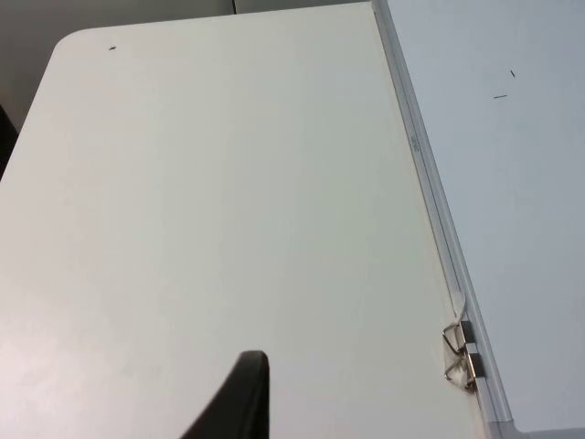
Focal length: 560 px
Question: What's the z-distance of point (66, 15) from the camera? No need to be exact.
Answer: 82 cm

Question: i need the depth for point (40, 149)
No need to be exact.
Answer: 61 cm

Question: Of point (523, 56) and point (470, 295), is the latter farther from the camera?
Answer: No

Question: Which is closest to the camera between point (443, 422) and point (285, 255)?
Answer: Point (443, 422)

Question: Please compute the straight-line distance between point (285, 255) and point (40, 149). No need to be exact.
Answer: 31 cm

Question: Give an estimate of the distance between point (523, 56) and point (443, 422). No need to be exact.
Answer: 43 cm

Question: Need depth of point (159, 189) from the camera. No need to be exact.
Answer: 56 cm

